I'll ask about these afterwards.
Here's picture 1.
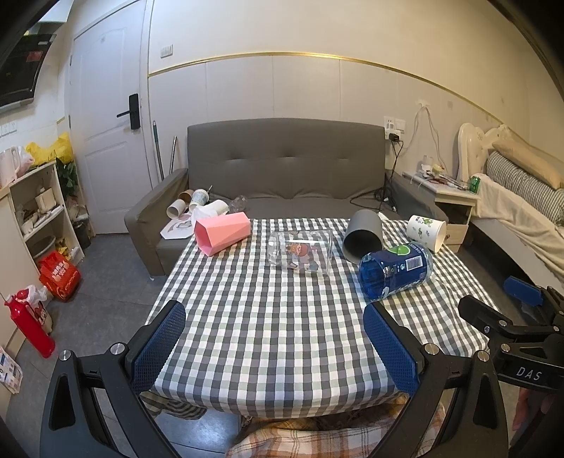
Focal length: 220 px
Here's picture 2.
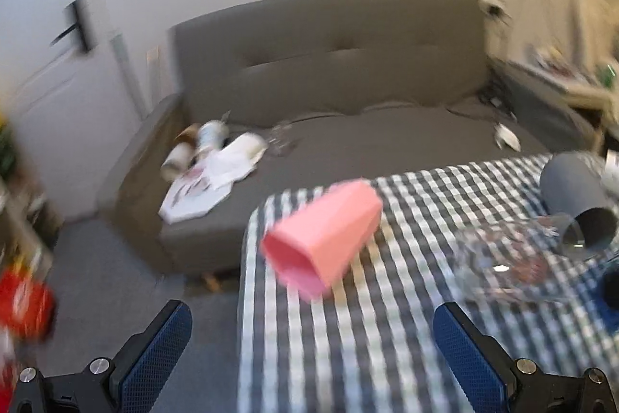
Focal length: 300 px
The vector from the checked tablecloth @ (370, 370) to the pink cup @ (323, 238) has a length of 10 cm.
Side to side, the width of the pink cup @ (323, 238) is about 6 cm.
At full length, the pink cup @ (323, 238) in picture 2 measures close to 11 cm.
